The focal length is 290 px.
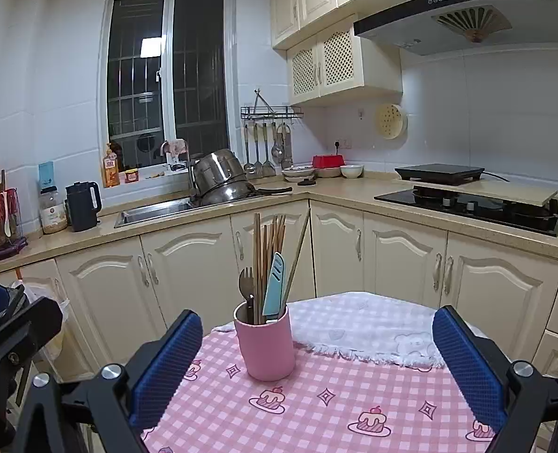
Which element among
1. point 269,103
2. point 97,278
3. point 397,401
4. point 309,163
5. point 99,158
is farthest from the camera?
point 309,163

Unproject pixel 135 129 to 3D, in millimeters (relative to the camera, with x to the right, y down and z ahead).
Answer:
(-929, -607, 1610)

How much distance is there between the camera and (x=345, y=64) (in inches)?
54.12

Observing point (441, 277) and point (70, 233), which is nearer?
point (441, 277)

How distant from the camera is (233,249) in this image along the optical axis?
1.370 meters

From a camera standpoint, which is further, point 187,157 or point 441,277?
point 187,157

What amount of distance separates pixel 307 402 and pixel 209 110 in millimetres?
1856

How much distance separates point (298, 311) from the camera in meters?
0.584

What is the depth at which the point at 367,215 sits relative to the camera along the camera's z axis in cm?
114.9

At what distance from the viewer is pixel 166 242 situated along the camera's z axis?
3.966 feet

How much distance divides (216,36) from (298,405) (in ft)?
6.945

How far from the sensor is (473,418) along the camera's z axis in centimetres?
24.6

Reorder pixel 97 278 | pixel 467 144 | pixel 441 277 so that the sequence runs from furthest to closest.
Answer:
pixel 467 144 → pixel 97 278 → pixel 441 277

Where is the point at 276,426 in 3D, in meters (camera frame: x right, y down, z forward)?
(-0.013, 0.261, 0.314)

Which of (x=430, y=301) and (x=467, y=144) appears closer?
(x=430, y=301)

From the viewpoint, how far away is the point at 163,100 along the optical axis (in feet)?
5.381

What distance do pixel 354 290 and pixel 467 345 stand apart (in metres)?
1.317

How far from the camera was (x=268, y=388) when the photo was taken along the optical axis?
1.268 ft

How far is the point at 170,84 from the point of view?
1.629m

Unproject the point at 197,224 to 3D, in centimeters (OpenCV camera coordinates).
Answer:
(-36.9, -1.0, 126.5)

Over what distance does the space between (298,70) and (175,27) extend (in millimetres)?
927

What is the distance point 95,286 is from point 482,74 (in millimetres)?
2027

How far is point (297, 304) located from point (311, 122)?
1752mm
